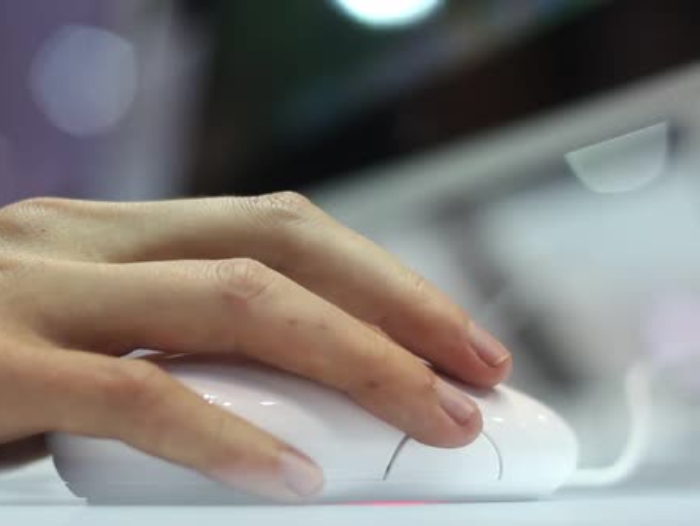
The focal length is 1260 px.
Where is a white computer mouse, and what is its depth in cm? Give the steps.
Pixel: (334, 447)
Opposite edges: (49, 442), (577, 452)
Size in the image = sqrt((577 - 49)**2 + (452 - 442)**2) = 528 px
Physical size ~ 11.0 cm
Distance = focal length * physical size / size in the image = 1260 * 11.0 / 528 = 26.2 cm
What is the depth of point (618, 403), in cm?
36.8
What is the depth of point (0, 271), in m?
0.279
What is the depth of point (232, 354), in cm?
27.6
